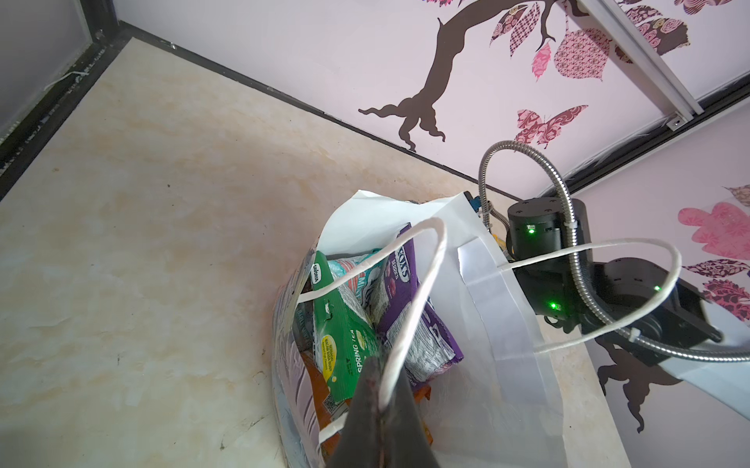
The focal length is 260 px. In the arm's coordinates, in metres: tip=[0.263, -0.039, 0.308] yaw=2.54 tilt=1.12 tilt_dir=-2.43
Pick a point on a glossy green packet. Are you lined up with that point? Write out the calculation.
Glossy green packet: pixel (345, 336)
Where the gripper would land, going straight down: (261, 402)
Gap right in the image ≈ 0.032 m
Gap up in the image ≈ 0.038 m
Image right, in the arm's axes = (cos(yaw), sin(yaw)) = (cos(2.54), sin(2.54)) = (-0.824, 0.566)
Image up, in the arm's axes = (-sin(yaw), cos(yaw)) = (-0.566, -0.824)
Move = gap right · image right + gap up · image up = 0.032 · (-0.824, 0.566) + 0.038 · (-0.566, -0.824) = (-0.048, -0.013) m
Target = tip + move = (0.263, -0.039) + (-0.048, -0.013) = (0.215, -0.052) m
Distance to move = √((-0.048)² + (-0.013)²) = 0.050 m
Lined up (within 0.02 m)? 0.050 ≥ 0.02, so no
